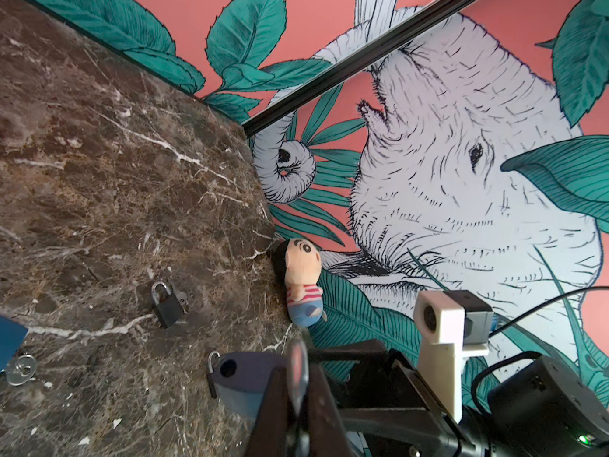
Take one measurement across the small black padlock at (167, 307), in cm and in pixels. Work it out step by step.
Physical span ~ 4.5 cm
Edges: (151, 291), (178, 319)
Span in pixels = sqrt((178 - 151)**2 + (319 - 291)**2) = 39 px
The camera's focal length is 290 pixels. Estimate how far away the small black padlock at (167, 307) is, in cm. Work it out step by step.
Depth = focal length * physical span / span in pixels = 290 * 4.5 / 39 = 33.5 cm
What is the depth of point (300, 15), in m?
0.574
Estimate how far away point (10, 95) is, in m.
0.294
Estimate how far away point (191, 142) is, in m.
0.546
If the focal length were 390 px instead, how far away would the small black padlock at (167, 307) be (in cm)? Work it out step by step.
Depth = focal length * physical span / span in pixels = 390 * 4.5 / 39 = 45.0 cm
